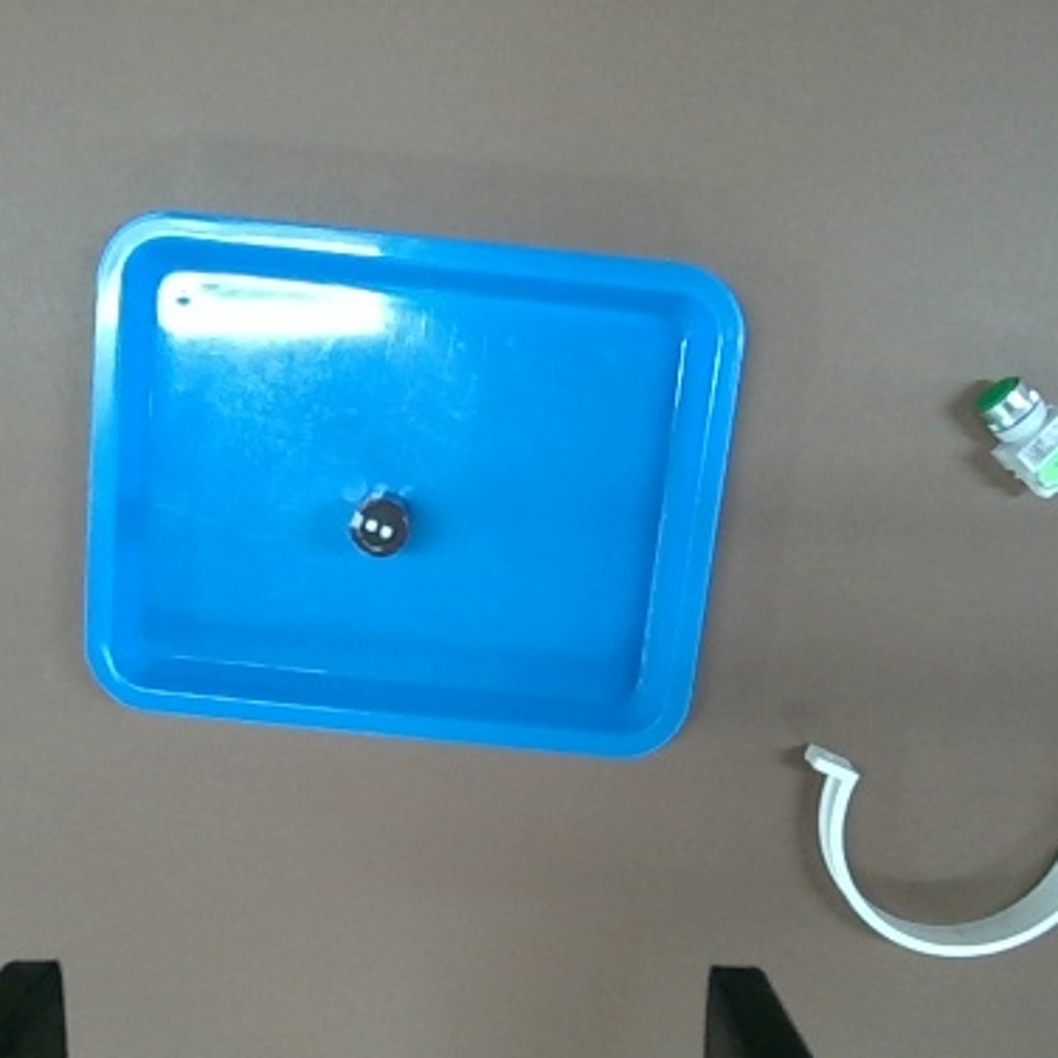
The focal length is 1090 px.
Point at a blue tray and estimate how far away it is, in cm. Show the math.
Pixel: (403, 479)
Opposite edges: (95, 455), (717, 516)
Size in pixels = sqrt((717 - 95)^2 + (516 - 455)^2) = 625 px
True size ≈ 33.1 cm
Distance = focal length * true size / size in pixels = 1090 * 33.1 / 625 = 57.7 cm
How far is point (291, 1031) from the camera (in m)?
0.674
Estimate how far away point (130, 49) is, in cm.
55.8
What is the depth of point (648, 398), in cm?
59.1
